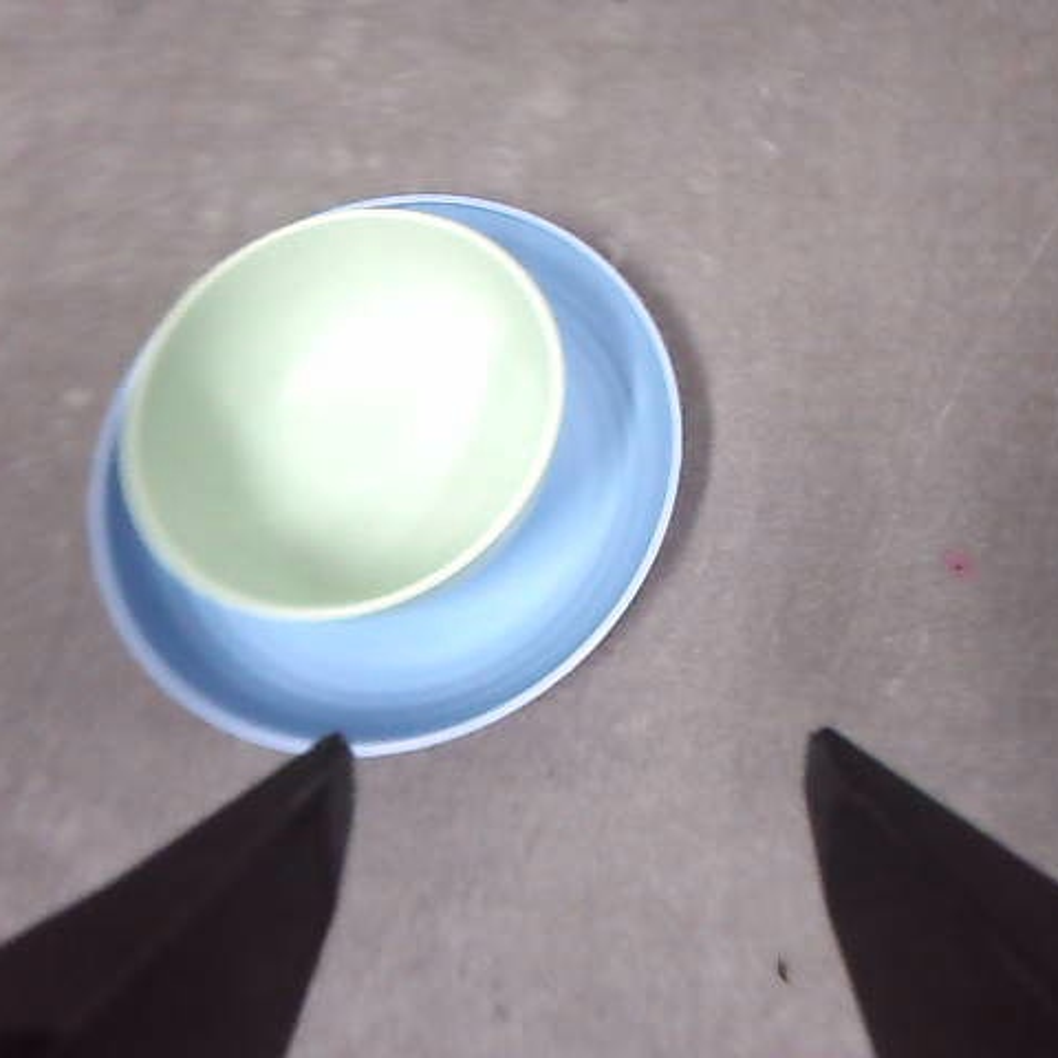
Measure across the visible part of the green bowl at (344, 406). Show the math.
Actual size ≈ 13.6 cm
Opposite edges: (126, 414), (560, 414)
Size in the image = 560 − 126 = 434 px
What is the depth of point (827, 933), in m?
0.285
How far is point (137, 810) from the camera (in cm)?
32.3
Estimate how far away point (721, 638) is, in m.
0.319
